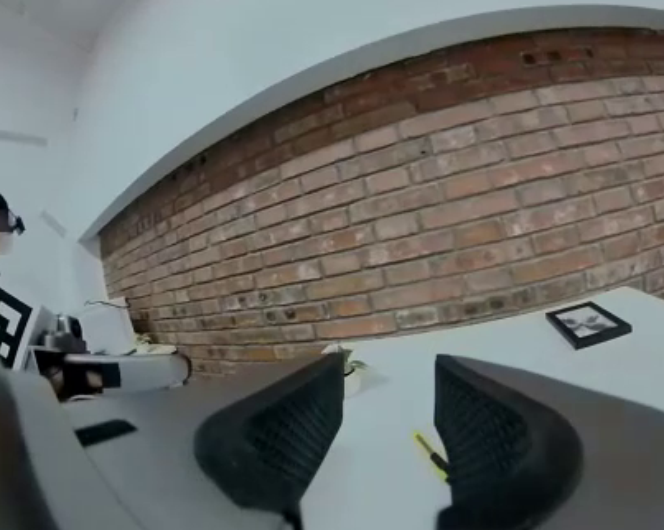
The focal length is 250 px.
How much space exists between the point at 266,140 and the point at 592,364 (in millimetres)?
917

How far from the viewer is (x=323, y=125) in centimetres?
62.6

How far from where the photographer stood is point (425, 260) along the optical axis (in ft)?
1.83

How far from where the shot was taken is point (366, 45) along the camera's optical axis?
1.361 feet

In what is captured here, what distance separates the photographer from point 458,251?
521 mm

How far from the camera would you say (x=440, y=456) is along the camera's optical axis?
0.23 m

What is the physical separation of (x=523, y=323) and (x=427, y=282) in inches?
9.35

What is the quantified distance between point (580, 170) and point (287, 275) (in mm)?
820

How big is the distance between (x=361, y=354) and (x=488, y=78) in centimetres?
74.7

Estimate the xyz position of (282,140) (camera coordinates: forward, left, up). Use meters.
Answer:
(0.687, 0.156, 0.359)

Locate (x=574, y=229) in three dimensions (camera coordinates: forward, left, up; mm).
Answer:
(391, -539, 69)

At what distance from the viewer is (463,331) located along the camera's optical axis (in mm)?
509

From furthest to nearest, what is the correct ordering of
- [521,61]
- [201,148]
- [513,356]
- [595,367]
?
[201,148]
[521,61]
[513,356]
[595,367]

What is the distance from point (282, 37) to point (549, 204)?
77.9cm

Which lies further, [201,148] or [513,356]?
[201,148]

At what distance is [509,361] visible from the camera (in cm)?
33.6

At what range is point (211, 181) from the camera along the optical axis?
83.3 cm

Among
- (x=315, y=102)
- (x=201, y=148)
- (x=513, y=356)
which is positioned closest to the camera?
(x=513, y=356)

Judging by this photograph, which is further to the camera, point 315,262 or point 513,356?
point 315,262

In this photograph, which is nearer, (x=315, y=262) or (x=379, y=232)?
(x=379, y=232)

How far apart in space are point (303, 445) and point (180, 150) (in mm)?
910

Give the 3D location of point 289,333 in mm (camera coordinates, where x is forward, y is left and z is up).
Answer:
(762, 132, -206)

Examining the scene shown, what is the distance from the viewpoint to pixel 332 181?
636 mm
